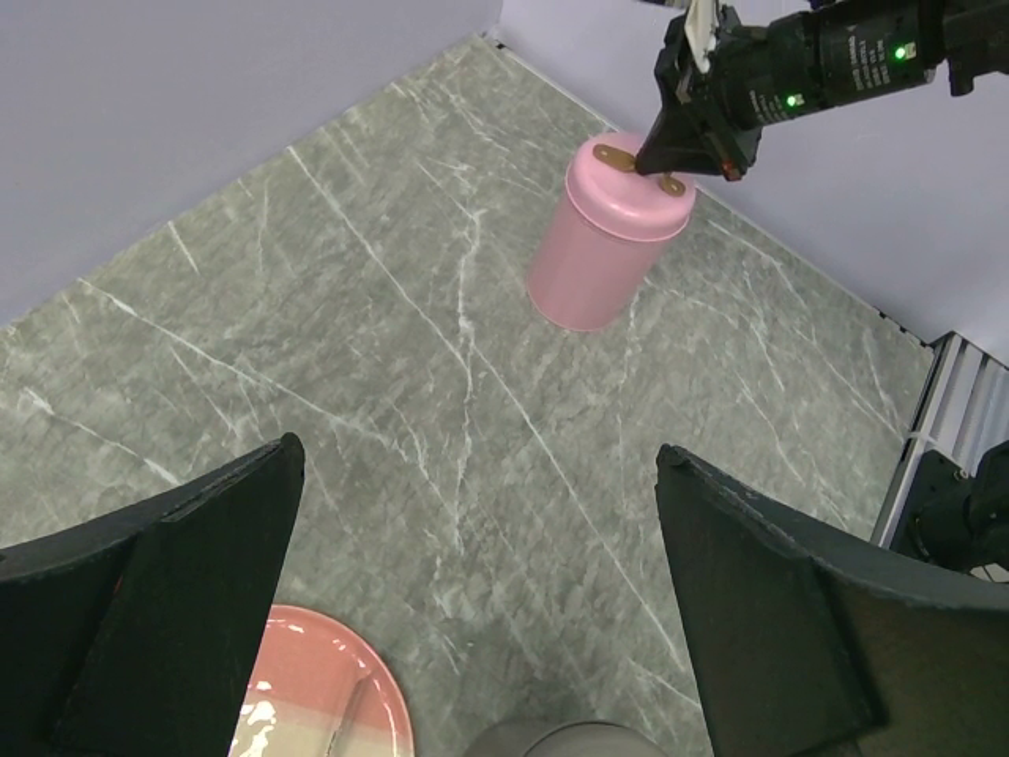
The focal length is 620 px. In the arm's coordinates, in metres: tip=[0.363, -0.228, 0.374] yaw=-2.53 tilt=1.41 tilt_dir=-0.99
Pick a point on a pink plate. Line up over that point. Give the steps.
Pink plate: pixel (314, 696)
Where the gripper would land: (392, 643)
Gap right in the image ≈ -0.049 m
Gap up in the image ≈ -0.037 m
Image right, in the arm's axes = (cos(yaw), sin(yaw)) = (cos(-2.53), sin(-2.53)) = (-0.819, -0.574)
Image up, in the arm's axes = (-sin(yaw), cos(yaw)) = (0.574, -0.819)
Move = gap right × image right + gap up × image up = -0.049 × (-0.819, -0.574) + (-0.037) × (0.574, -0.819) = (0.019, 0.058) m
Goal = tip + move = (0.363, -0.228) + (0.019, 0.058) = (0.382, -0.170) m
Length of the move = √(0.019² + 0.058²) = 0.061 m
Lined up before the move (within 0.02 m)? 0.061 ≥ 0.02, so no
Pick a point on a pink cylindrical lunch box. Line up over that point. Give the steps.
Pink cylindrical lunch box: pixel (591, 253)
Where the gripper would land: (392, 643)
Gap right in the image ≈ 0.133 m
Gap up in the image ≈ 0.304 m
Image right, in the arm's axes = (cos(yaw), sin(yaw)) = (cos(-2.53), sin(-2.53)) = (-0.819, -0.574)
Image up, in the arm's axes = (-sin(yaw), cos(yaw)) = (0.574, -0.819)
Move = gap right × image right + gap up × image up = 0.133 × (-0.819, -0.574) + 0.304 × (0.574, -0.819) = (0.066, -0.325) m
Goal = tip + move = (0.363, -0.228) + (0.066, -0.325) = (0.429, -0.553) m
Length of the move = √(0.066² + (-0.325)²) = 0.332 m
Lined up before the move (within 0.02 m)? 0.332 ≥ 0.02, so no
